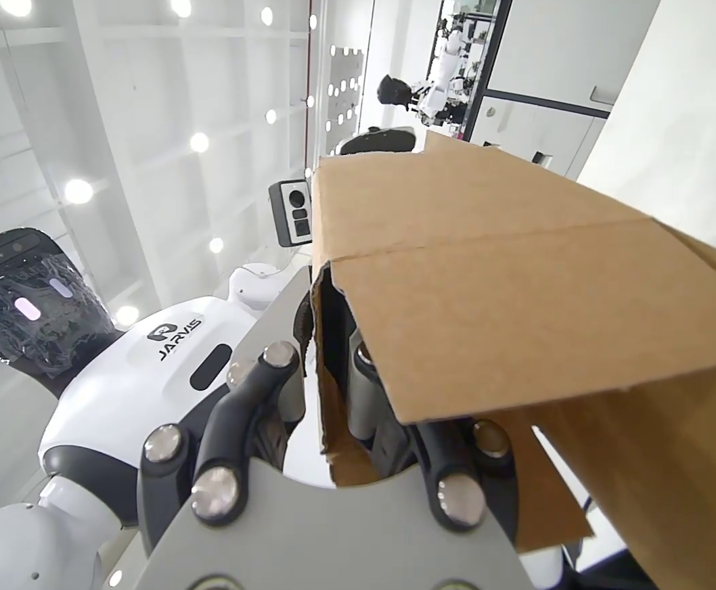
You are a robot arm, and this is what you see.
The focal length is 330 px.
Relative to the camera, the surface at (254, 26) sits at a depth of 4253 mm.
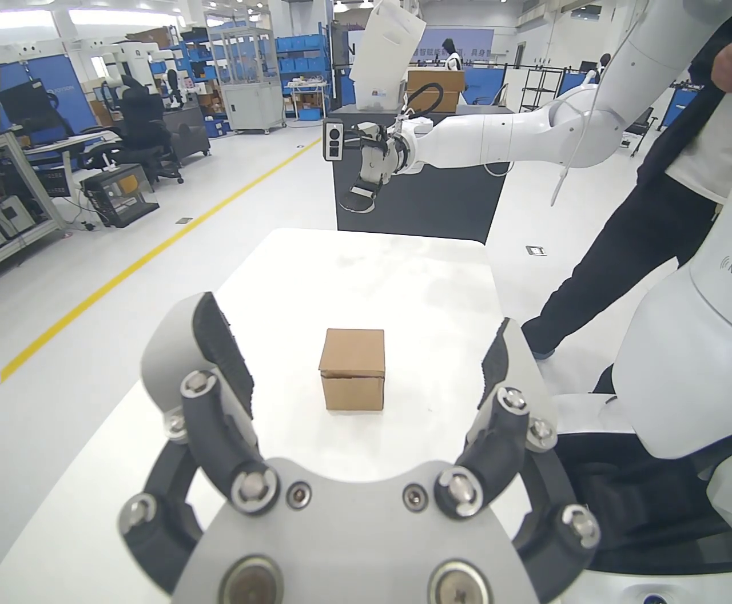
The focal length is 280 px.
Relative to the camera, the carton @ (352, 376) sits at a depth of 340 mm.
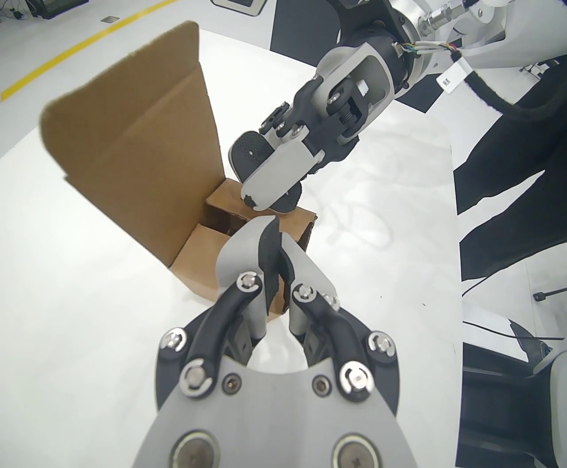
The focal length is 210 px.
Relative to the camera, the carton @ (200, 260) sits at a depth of 136 mm.
